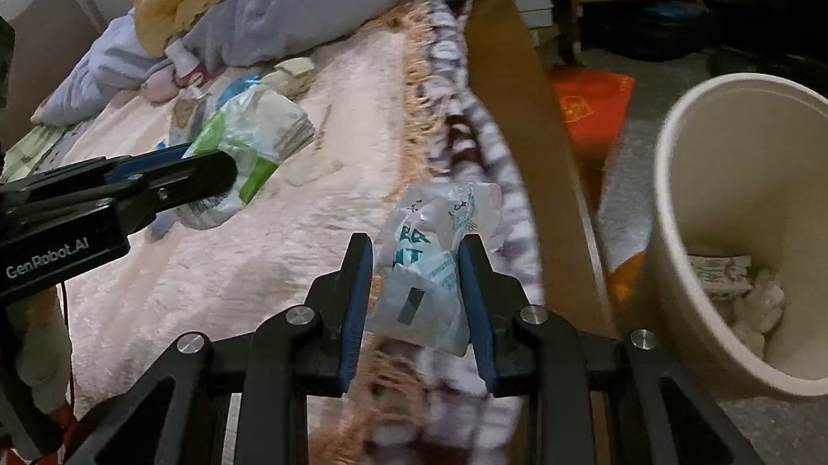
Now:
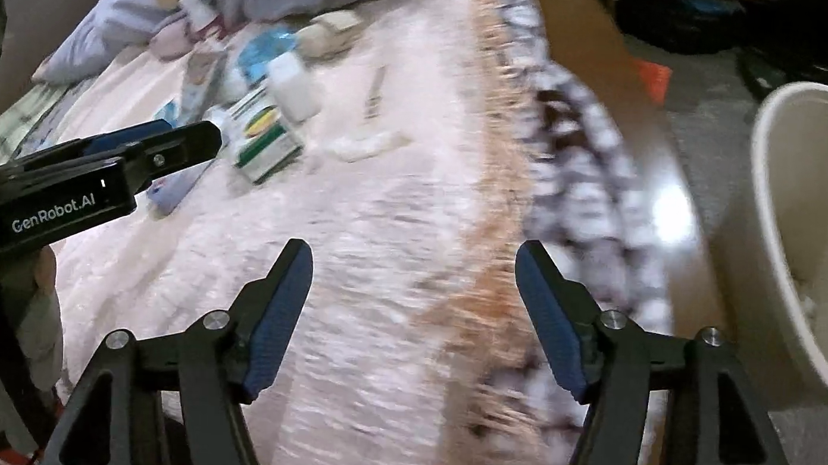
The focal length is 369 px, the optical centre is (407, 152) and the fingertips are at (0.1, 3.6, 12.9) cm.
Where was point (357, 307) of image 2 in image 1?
[294, 295]
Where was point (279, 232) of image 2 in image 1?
[244, 244]
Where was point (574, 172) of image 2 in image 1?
[465, 182]
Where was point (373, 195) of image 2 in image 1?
[311, 210]
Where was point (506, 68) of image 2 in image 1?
[422, 99]
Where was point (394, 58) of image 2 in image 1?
[339, 97]
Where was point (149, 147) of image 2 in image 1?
[153, 180]
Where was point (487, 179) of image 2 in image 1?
[395, 192]
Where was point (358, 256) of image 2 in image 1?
[297, 257]
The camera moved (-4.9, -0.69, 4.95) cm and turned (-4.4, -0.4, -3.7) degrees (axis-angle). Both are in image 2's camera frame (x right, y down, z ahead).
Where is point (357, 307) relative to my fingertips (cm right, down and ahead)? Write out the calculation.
Same point in image 1: (294, 295)
Lens distortion: too large to triangulate
Depth by eye ≈ 16.5 cm
Right of the camera ≈ -2.4 cm
Down from the camera ≈ 7.4 cm
From the fingertips = (right, down, depth) − fingertips = (-2.4, 7.4, 16.5) − (0.1, 3.6, 12.9) = (-2.5, 3.8, 3.6) cm
Between the fingers? no
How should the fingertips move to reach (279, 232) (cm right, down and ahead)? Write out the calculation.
Same point in image 1: (244, 244)
Lens distortion: too large to triangulate
Depth by eye ≈ 21.6 cm
Right of the camera ≈ -8.0 cm
Down from the camera ≈ 5.0 cm
From the fingertips = (right, down, depth) − fingertips = (-8.0, 5.0, 21.6) − (0.1, 3.6, 12.9) = (-8.1, 1.4, 8.7) cm
Between the fingers? no
